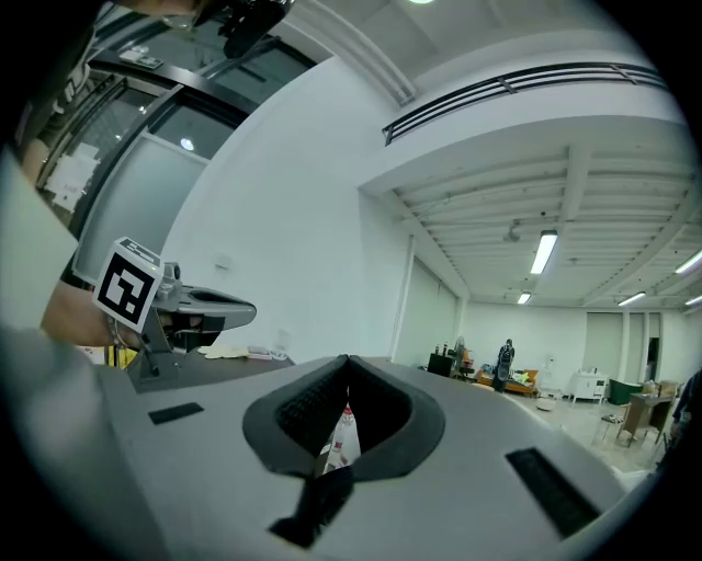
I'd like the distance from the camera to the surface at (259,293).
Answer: 102cm
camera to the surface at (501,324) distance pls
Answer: 383cm
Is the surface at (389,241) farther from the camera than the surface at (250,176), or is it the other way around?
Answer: The surface at (389,241)
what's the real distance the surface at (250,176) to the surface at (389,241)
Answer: 159cm
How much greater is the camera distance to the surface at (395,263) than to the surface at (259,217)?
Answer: 107cm
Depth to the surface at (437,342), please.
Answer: 362cm
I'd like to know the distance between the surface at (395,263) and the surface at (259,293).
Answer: 161cm
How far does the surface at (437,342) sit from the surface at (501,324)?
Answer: 244cm
